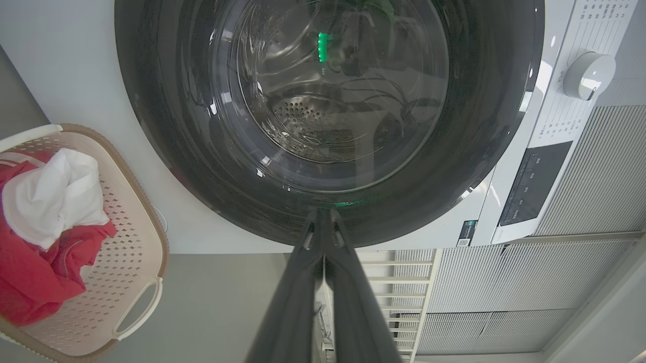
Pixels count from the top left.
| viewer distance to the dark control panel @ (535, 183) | 40.1 cm |
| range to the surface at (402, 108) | 35.7 cm |
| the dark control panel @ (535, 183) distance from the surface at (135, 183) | 67.5 cm |
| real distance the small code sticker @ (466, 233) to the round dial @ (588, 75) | 29.1 cm |
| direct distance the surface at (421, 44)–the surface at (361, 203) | 24.1 cm |
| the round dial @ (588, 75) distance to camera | 29.2 cm |
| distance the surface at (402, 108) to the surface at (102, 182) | 49.3 cm |
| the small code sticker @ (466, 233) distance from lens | 45.2 cm |
